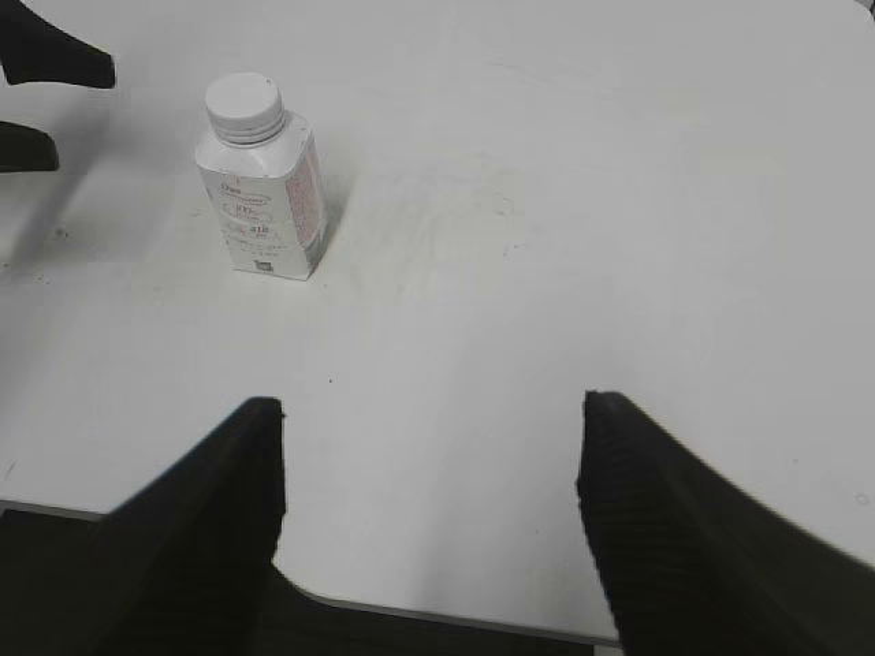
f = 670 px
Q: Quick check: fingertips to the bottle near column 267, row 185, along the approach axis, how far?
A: approximately 26.5 centimetres
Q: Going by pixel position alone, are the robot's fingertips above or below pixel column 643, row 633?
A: above
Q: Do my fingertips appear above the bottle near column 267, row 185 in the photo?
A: no
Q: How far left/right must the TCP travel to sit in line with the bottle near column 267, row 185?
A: left 8.6 centimetres
